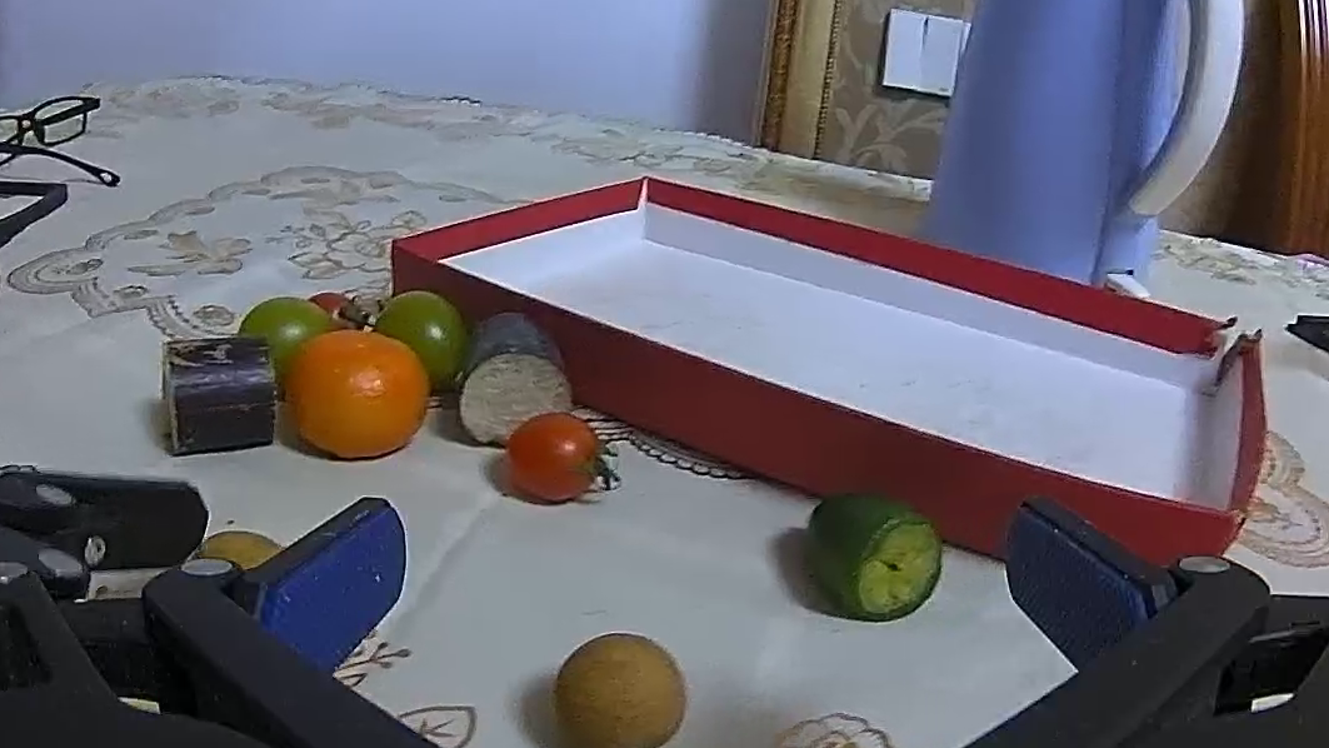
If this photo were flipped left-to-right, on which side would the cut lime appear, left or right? left
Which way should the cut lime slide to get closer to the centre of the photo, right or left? left
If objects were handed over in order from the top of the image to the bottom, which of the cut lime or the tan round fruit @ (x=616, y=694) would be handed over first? the cut lime
